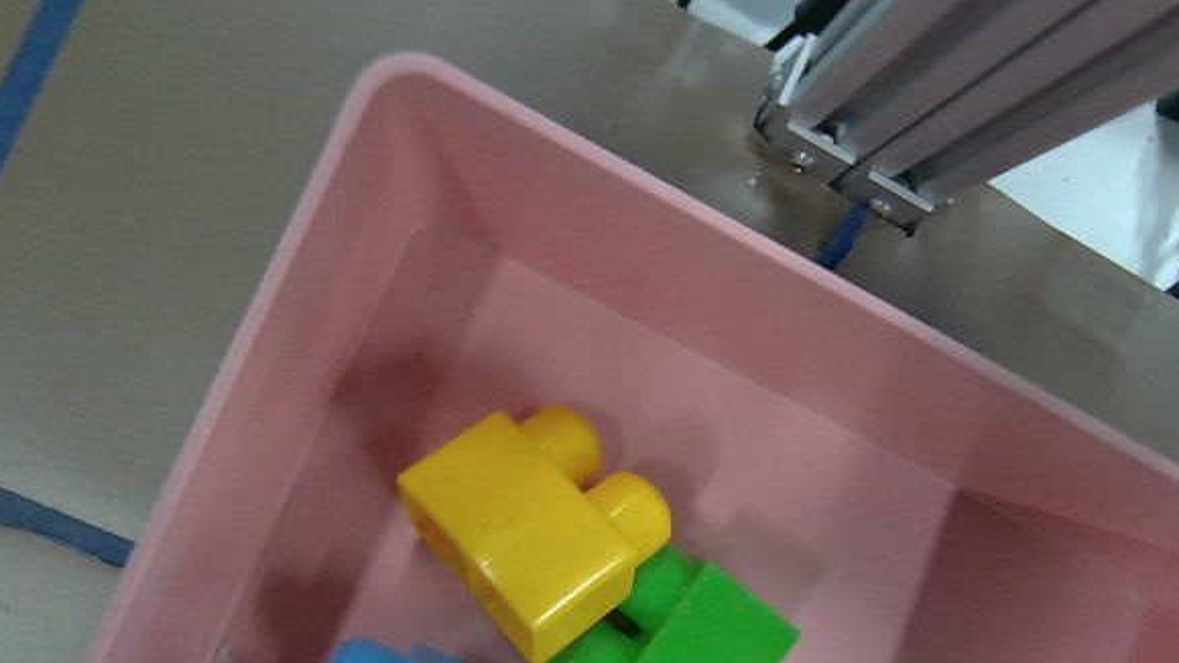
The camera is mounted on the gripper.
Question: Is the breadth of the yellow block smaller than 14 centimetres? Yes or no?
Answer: yes

